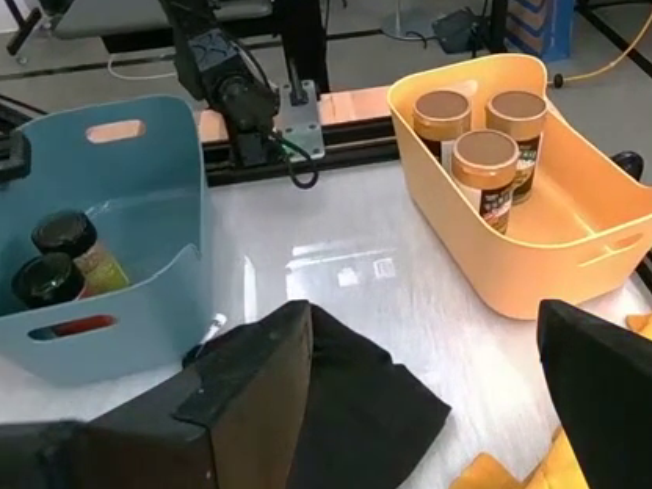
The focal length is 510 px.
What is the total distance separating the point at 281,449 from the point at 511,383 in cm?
36.3

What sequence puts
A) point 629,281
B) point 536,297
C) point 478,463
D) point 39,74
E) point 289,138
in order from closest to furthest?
1. point 478,463
2. point 536,297
3. point 629,281
4. point 289,138
5. point 39,74

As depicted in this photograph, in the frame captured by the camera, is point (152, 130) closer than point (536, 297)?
No

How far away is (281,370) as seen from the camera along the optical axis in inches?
3.31

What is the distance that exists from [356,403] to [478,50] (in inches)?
96.44

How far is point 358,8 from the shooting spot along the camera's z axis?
298.4 centimetres

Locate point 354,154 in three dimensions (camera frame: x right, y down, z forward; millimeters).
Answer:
(37, -112, 628)

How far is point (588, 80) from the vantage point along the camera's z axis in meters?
2.21

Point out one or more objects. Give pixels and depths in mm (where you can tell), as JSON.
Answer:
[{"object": "yellow bin", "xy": [608, 224]}, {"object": "blue bin", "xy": [123, 326], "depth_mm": 391}]

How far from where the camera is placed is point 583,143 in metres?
0.48

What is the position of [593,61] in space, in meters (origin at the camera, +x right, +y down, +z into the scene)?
(1.302, -0.893, 2.321)

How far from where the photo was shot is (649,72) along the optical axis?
219.7 centimetres

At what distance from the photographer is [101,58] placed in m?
2.91

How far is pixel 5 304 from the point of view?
1.492 ft

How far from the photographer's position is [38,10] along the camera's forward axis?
10.730 ft

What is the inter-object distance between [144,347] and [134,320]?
3.8 cm

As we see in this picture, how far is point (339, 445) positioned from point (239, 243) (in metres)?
0.27

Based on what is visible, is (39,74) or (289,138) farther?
(39,74)
